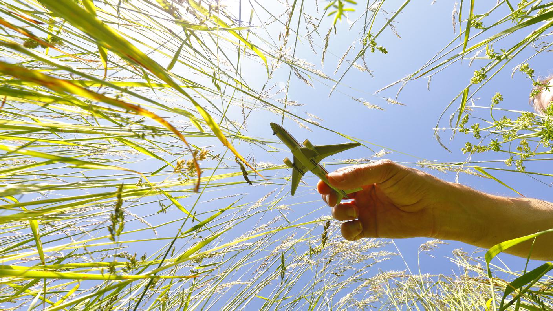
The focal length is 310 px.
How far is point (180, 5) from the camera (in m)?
0.173
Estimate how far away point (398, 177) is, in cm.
33.2
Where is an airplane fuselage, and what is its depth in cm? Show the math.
Position in the image: (300, 154)
Opposite edges: (271, 122), (338, 193)
Size in the image = √((338 − 271)² + (193 − 122)²) = 98 px
Actual size ≈ 9.5 cm
Distance = focal length × actual size / size in the image = 310 × 9.5 / 98 = 30.1 cm
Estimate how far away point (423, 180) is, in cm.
34.0
